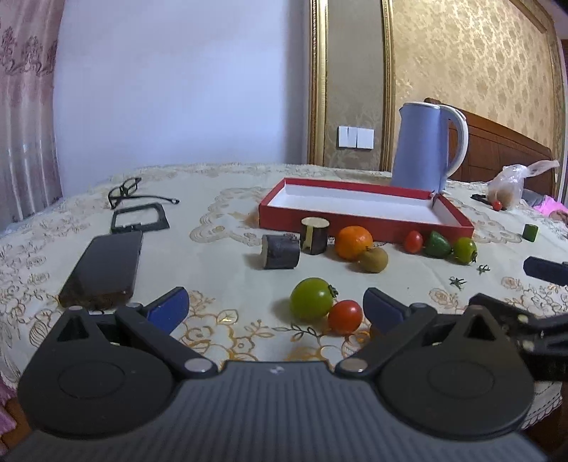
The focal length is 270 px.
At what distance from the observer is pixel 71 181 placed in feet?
3.261

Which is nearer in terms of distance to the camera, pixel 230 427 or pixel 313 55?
pixel 230 427

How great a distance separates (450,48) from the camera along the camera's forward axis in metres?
0.995

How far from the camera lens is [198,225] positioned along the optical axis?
1.224ft

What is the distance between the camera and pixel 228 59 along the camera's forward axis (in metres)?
0.954

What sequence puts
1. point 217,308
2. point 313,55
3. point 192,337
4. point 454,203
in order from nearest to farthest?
1. point 192,337
2. point 217,308
3. point 454,203
4. point 313,55

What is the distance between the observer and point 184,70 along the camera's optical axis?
0.937m

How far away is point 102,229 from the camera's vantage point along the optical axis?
0.348 metres

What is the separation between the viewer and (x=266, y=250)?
0.263m

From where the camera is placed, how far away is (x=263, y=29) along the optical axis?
0.921 m

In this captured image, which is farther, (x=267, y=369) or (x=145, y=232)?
(x=145, y=232)

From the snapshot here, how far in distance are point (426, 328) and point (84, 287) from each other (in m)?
0.258

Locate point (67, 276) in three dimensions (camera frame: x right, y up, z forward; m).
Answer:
(-0.234, -0.058, 0.225)

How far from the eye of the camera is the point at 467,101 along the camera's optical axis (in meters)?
1.122

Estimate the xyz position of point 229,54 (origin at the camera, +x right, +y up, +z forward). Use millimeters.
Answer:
(-201, 724, 946)

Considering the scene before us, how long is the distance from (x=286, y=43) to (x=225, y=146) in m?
0.540

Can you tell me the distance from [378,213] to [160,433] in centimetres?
44.6

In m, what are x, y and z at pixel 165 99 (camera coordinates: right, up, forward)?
(-0.471, 0.533, 0.968)

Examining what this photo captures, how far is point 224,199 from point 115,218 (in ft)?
0.669

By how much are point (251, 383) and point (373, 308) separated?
8.5 cm

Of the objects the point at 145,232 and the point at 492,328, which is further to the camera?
the point at 145,232

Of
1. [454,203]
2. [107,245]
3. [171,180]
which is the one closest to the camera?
[107,245]

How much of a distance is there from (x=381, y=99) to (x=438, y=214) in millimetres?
820
